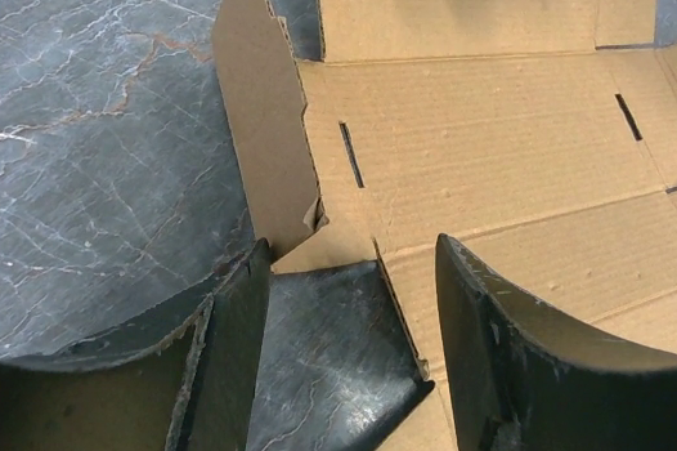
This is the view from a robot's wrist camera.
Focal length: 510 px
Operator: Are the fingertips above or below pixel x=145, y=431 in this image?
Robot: The fingertips appear above pixel x=145, y=431 in the image.
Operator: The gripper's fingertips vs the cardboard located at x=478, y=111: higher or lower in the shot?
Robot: The gripper's fingertips are lower in the shot.
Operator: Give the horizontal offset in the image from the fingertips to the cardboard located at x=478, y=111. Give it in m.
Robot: Around 0.061 m to the right.
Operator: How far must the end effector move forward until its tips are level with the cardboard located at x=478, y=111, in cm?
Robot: 10.5 cm forward.
